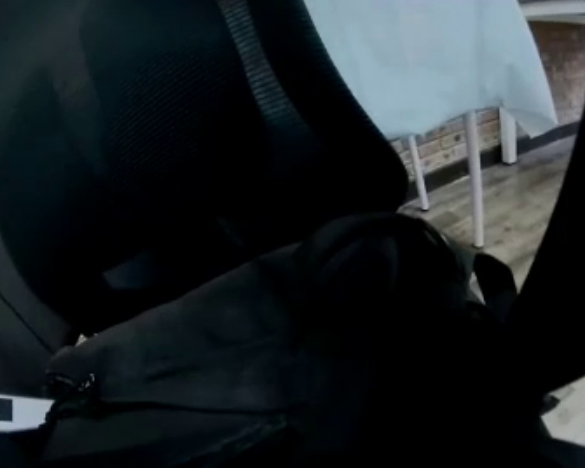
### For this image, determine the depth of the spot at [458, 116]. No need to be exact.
~0.42m

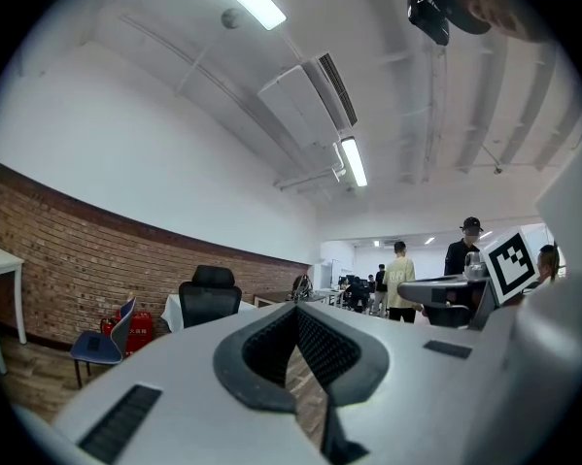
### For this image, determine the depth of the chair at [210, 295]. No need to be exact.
~1.03m

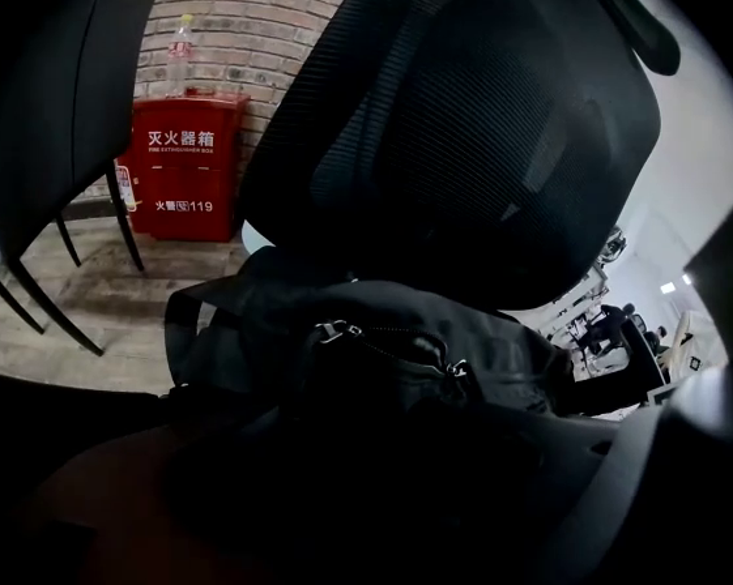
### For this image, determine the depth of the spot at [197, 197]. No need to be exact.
~0.51m

